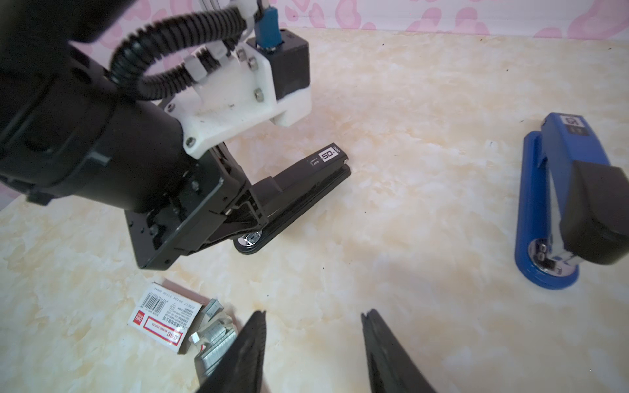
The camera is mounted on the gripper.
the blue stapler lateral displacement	right 17.2 cm
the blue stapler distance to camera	14.4 cm
